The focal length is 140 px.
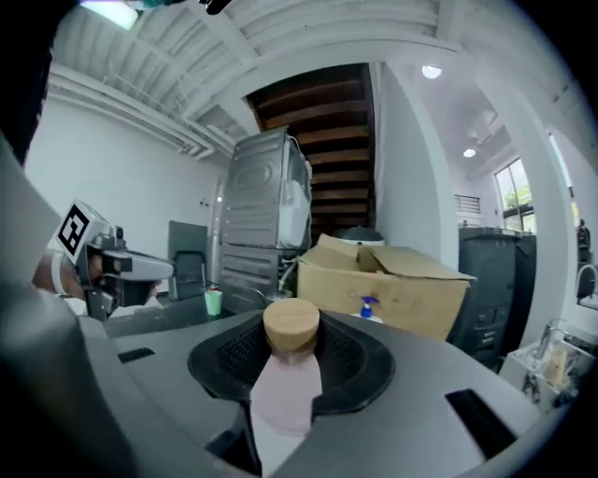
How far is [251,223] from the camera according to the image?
2.860 feet

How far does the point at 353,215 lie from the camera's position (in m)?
2.233

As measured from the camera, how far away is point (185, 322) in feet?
1.379

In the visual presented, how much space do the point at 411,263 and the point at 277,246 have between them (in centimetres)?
65.4

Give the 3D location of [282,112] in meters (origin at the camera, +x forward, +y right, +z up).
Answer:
(1.317, -0.178, 1.474)

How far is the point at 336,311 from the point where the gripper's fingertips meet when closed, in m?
0.353

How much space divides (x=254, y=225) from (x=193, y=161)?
212.9 centimetres

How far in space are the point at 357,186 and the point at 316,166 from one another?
0.664 m

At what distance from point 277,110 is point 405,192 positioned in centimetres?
159.2

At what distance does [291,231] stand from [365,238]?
0.746m

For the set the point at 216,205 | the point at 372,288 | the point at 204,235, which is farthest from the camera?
the point at 216,205

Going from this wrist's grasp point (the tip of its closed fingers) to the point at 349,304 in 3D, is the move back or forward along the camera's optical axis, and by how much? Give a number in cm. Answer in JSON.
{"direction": "forward", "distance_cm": 26.7}

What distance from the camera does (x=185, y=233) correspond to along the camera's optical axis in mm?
1717

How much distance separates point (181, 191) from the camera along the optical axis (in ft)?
5.765

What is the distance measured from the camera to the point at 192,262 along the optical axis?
1786 millimetres

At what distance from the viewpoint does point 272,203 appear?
2.718 feet

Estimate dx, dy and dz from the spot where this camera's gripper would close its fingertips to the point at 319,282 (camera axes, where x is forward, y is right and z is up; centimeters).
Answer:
(31.4, 7.2, -8.1)

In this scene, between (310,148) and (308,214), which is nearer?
(308,214)

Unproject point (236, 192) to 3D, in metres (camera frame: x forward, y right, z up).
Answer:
(0.931, -0.433, 0.327)

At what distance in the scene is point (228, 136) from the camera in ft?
5.102

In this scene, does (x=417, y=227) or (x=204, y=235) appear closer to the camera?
(x=417, y=227)

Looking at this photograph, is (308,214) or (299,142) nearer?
(308,214)

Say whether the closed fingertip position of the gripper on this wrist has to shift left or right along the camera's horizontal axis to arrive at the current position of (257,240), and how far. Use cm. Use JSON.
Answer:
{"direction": "left", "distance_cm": 24.2}

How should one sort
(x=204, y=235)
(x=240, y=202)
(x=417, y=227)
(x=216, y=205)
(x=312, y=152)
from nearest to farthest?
(x=417, y=227) → (x=240, y=202) → (x=312, y=152) → (x=204, y=235) → (x=216, y=205)

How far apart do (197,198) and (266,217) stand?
77.62 inches

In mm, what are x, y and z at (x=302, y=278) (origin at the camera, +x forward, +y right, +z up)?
(451, 14, -130)

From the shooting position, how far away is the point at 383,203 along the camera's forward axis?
63.56 inches
